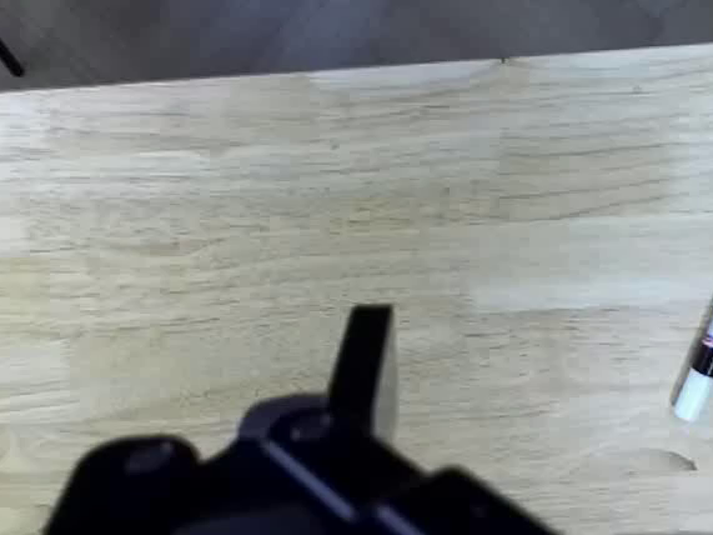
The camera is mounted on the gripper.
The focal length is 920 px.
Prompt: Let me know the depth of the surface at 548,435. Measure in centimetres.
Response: approx. 52.0 centimeters

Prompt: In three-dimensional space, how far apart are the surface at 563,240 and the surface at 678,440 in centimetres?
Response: approx. 13.6 centimeters

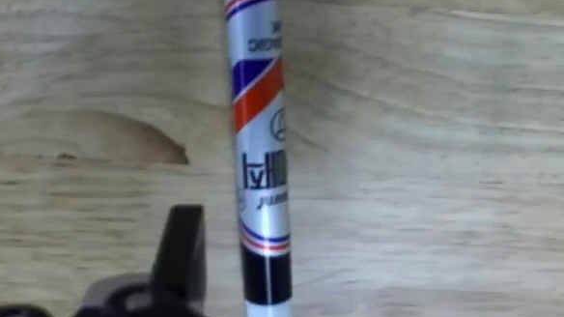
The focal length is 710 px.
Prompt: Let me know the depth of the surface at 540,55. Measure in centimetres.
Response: approx. 21.1 centimeters

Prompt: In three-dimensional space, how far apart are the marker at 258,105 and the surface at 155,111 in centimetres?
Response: approx. 3.6 centimeters

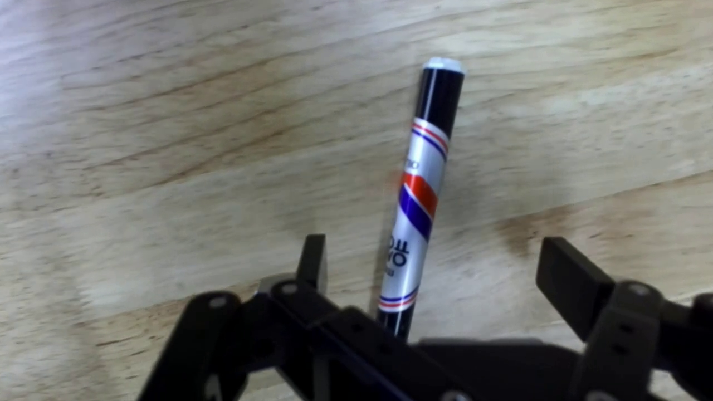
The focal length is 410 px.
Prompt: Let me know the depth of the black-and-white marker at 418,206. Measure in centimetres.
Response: approx. 16.0 centimeters

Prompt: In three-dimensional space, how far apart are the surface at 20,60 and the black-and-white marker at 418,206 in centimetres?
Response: approx. 16.9 centimeters

